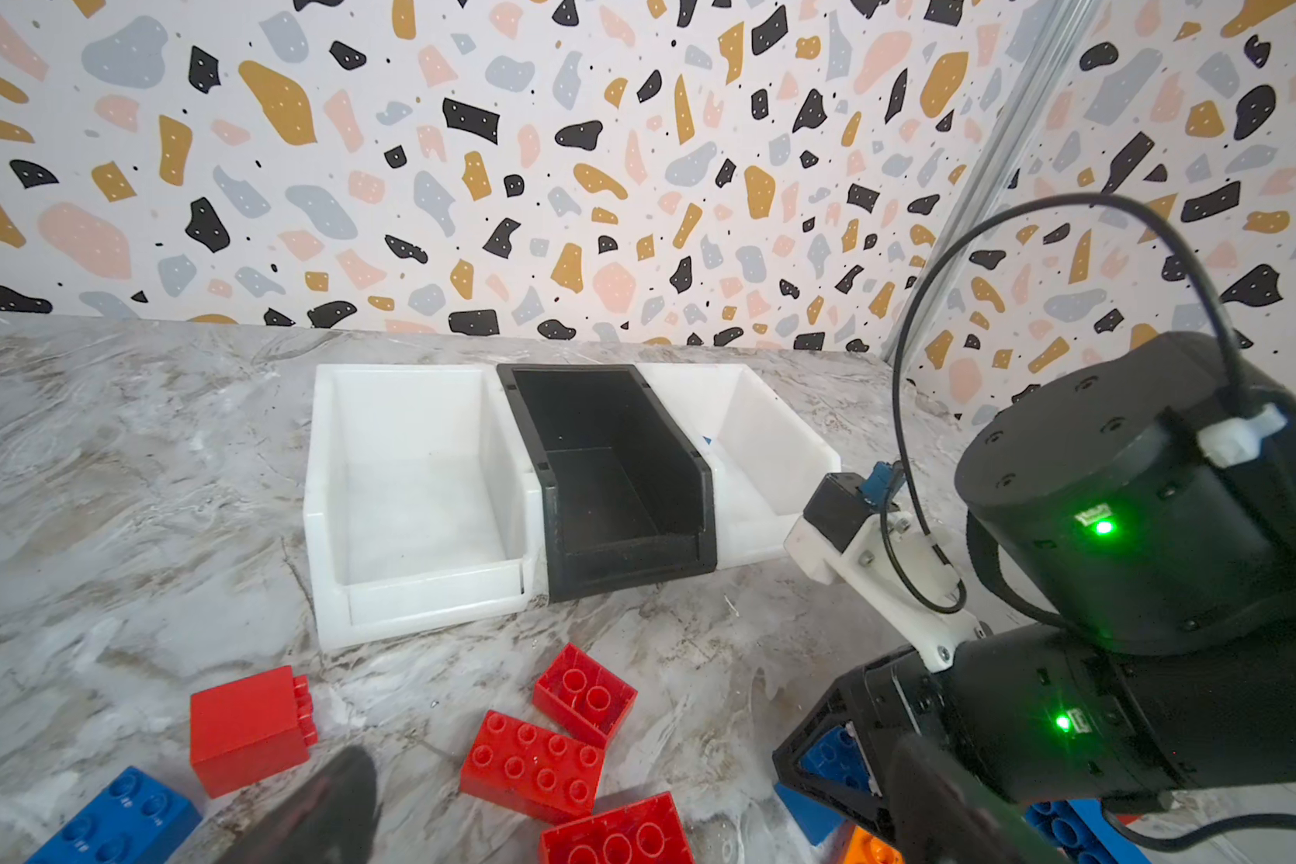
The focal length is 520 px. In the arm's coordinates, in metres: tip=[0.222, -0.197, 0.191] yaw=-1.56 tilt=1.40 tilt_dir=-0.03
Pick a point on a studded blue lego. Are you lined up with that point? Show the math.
Studded blue lego: pixel (95, 863)
Where the gripper would land, going straight down: below the picture
Gap right in the picture ≈ -0.167 m
Gap up in the picture ≈ 0.034 m
Picture right, in the arm's axes = (cos(yaw), sin(yaw)) = (cos(-1.56), sin(-1.56)) = (0.011, -1.000)
Picture up, in the arm's axes = (-sin(yaw), cos(yaw)) = (1.000, 0.011)
Move = gap right × picture right + gap up × picture up = -0.167 × (0.011, -1.000) + 0.034 × (1.000, 0.011) = (0.032, 0.167) m
New position = tip + move = (0.222, -0.197) + (0.032, 0.167) = (0.254, -0.030) m
Distance to move = √(0.032² + 0.167²) = 0.170 m
Lined up (within 0.02 m)? 0.170 ≥ 0.02, so no
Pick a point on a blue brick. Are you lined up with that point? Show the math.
Blue brick: pixel (809, 817)
Where the gripper would land, going straight down: below the picture
Gap right in the picture ≈ 0.139 m
Gap up in the picture ≈ 0.075 m
Picture right, in the arm's axes = (cos(yaw), sin(yaw)) = (cos(-1.56), sin(-1.56)) = (0.011, -1.000)
Picture up, in the arm's axes = (-sin(yaw), cos(yaw)) = (1.000, 0.011)
Move = gap right × picture right + gap up × picture up = 0.139 × (0.011, -1.000) + 0.075 × (1.000, 0.011) = (0.077, -0.138) m
New position = tip + move = (0.222, -0.197) + (0.077, -0.138) = (0.299, -0.335) m
Distance to move = √(0.077² + (-0.138)²) = 0.158 m
Lined up (within 0.02 m)? 0.158 ≥ 0.02, so no
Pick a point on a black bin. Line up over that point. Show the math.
Black bin: pixel (622, 471)
Where the gripper would land, going straight down: below the picture
Gap right in the picture ≈ 0.039 m
Gap up in the picture ≈ 0.333 m
Picture right, in the arm's axes = (cos(yaw), sin(yaw)) = (cos(-1.56), sin(-1.56)) = (0.011, -1.000)
Picture up, in the arm's axes = (-sin(yaw), cos(yaw)) = (1.000, 0.011)
Move = gap right × picture right + gap up × picture up = 0.039 × (0.011, -1.000) + 0.333 × (1.000, 0.011) = (0.333, -0.035) m
New position = tip + move = (0.222, -0.197) + (0.333, -0.035) = (0.555, -0.232) m
Distance to move = √(0.333² + (-0.035)²) = 0.335 m
Already lined up (within 0.02 m)? 0.335 ≥ 0.02, so no
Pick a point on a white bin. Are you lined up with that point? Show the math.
White bin: pixel (421, 481)
Where the gripper would land, going straight down: below the picture
Gap right in the picture ≈ -0.120 m
Gap up in the picture ≈ 0.280 m
Picture right, in the arm's axes = (cos(yaw), sin(yaw)) = (cos(-1.56), sin(-1.56)) = (0.011, -1.000)
Picture up, in the arm's axes = (-sin(yaw), cos(yaw)) = (1.000, 0.011)
Move = gap right × picture right + gap up × picture up = -0.120 × (0.011, -1.000) + 0.280 × (1.000, 0.011) = (0.279, 0.123) m
New position = tip + move = (0.222, -0.197) + (0.279, 0.123) = (0.501, -0.074) m
Distance to move = √(0.279² + 0.123²) = 0.305 m
Lined up (within 0.02 m)? 0.305 ≥ 0.02, so no
